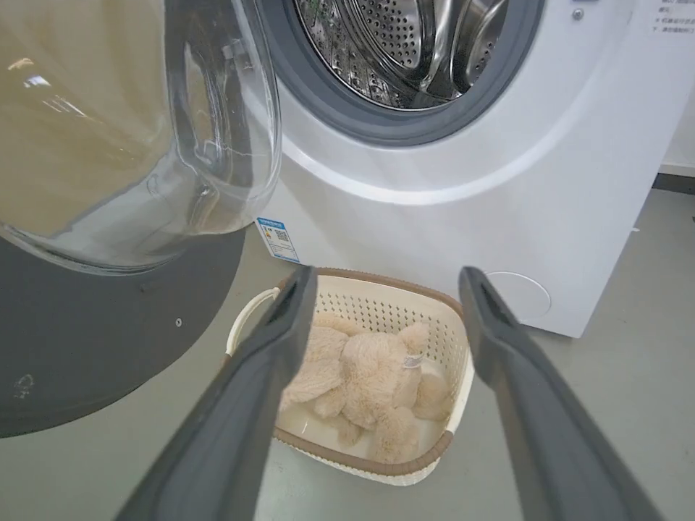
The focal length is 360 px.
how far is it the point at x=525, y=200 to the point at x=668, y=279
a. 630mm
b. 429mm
b. 429mm
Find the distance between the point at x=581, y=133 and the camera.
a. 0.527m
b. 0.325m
b. 0.325m
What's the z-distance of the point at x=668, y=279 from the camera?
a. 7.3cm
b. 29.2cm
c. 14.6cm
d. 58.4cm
d. 58.4cm
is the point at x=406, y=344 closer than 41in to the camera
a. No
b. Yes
b. Yes
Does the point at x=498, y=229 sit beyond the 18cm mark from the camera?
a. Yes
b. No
a. Yes
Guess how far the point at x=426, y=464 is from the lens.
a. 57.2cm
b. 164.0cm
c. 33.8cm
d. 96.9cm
c. 33.8cm
